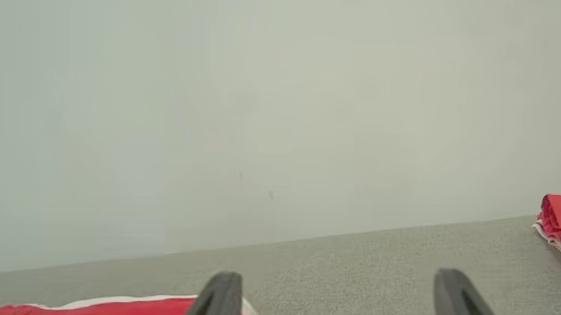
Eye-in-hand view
Q1. I need to know if point [260, 191] is closer than 2000 mm to the camera. (Y/N)
A1. Y

Q2. How far would I have to move to get from point [344, 194] to point [525, 64] in a straight line? No need to be exact. Tell me briefly.
A2. About 276 mm apart.

Q3. In this picture, how far from the camera is point [525, 64]? No need to be exact. Answer in a sentence.
A3. The camera is 565 mm from point [525, 64].

Q4. Distance of point [344, 194] from the lens? No need to be exact. Tell me briefly.
A4. 648 mm from the camera.

Q5. What depth does the camera see point [154, 32] at? No need to be exact. Tell me briefly.
A5. Estimated at 639 mm.

Q6. Distance of point [326, 130] from the lens? No need to be exact. Answer in a sentence.
A6. That's 630 mm.

Q7. From the camera, how far is point [560, 180]? No need to be exact. Tell me briefly.
A7. Looks like 589 mm.

Q8. Estimate the distance between the camera and point [226, 85]. No need to be exact. Tell me briefly.
A8. Somewhere near 639 mm.

